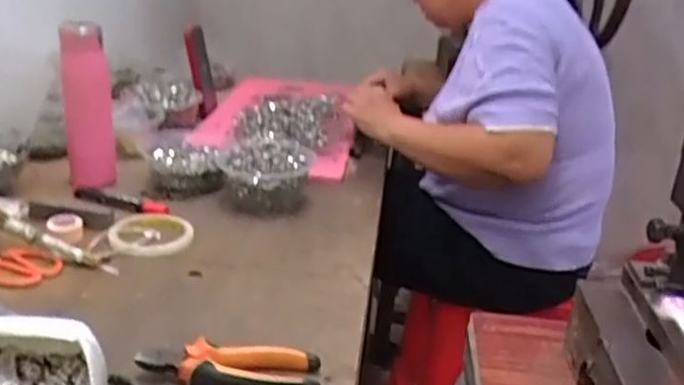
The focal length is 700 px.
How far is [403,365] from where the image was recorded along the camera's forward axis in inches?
62.40

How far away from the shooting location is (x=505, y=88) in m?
1.073

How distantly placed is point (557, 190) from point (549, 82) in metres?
0.185

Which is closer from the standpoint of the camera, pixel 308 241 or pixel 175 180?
pixel 308 241

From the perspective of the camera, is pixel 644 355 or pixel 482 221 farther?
pixel 482 221

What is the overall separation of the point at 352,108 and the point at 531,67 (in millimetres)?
295

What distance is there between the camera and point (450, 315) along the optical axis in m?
1.344

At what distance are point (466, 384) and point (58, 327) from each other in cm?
46.6

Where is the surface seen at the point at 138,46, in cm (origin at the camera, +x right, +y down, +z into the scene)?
(-42.7, -30.6, 146.0)

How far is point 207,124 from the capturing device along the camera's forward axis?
3.972ft

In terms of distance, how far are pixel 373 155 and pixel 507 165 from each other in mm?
240

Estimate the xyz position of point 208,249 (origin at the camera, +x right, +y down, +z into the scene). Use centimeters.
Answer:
(-15.6, 6.7, 81.0)

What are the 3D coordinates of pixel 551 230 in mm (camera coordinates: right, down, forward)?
(350, 63, 1164)

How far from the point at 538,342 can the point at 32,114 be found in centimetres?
69.9

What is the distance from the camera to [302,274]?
31.00 inches

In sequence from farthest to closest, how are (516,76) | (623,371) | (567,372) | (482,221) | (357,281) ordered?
(482,221) → (516,76) → (357,281) → (567,372) → (623,371)

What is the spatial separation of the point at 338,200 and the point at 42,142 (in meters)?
0.457

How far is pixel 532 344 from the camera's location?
2.427 ft

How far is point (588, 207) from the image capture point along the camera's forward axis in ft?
3.844

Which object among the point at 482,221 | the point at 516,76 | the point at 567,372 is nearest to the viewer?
the point at 567,372

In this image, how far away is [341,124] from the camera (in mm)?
1193

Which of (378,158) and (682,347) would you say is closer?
(682,347)

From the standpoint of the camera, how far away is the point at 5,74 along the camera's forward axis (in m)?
0.900
